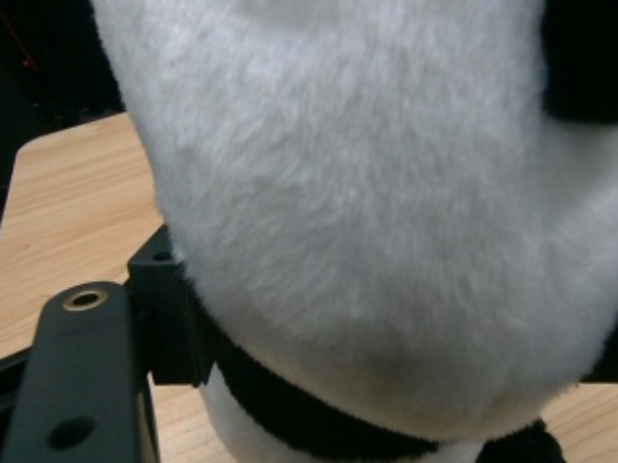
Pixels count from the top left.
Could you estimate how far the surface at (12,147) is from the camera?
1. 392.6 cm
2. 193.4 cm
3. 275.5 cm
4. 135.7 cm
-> 4
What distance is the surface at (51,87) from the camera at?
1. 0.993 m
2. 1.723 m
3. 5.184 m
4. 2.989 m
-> 2
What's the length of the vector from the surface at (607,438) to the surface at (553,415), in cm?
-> 2.1 cm.
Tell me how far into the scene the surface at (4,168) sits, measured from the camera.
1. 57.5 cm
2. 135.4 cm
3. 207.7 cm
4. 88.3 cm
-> 2
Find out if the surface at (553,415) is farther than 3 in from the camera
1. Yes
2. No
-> 1
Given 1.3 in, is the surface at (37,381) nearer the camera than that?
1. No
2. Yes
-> 1
